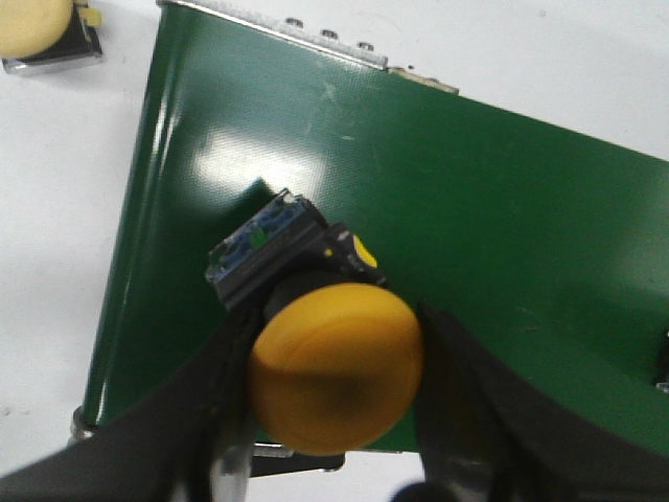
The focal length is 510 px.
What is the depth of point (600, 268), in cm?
23.4
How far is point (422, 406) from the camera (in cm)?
10.7
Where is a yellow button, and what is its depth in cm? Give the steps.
Location: (336, 363)
Endpoints: (335, 286), (335, 453)
Size in the image = 453 - 286 = 167 px
Actual size ≈ 3.4 cm
Distance from the camera = focal length × actual size / size in the image = 510 × 3.4 / 167 = 10.4 cm
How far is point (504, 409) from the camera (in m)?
0.07
